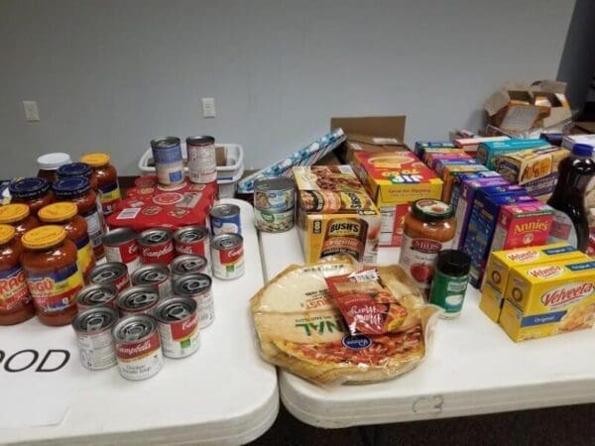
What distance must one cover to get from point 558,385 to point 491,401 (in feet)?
0.42

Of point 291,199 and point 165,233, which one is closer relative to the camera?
point 165,233

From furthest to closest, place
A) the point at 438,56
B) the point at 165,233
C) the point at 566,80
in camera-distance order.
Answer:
the point at 566,80
the point at 438,56
the point at 165,233

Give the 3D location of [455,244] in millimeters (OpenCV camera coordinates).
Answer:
(389, 52, 1085)

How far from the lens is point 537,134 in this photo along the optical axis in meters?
2.38

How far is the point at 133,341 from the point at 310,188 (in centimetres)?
60

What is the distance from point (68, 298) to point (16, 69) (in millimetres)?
2236

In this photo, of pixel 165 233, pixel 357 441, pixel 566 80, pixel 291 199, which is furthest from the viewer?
pixel 566 80

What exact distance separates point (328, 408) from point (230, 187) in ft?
5.26

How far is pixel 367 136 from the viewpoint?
2.58 meters

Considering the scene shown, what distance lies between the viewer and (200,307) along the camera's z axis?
2.85ft

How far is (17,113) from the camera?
262cm

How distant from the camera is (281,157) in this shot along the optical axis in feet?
9.53

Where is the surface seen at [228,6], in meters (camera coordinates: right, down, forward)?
(-0.38, -1.19, 2.43)

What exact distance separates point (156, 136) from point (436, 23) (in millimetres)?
1821

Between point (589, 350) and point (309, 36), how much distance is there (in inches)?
86.6

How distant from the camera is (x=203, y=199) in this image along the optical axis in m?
1.18

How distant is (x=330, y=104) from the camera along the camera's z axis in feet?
9.04

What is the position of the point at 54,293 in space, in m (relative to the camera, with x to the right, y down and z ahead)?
(-0.47, 0.14, 0.85)

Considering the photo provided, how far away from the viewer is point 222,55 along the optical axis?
2553 millimetres

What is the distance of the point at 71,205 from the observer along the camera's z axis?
3.04ft

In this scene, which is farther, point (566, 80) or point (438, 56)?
point (566, 80)

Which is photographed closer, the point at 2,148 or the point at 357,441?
the point at 357,441
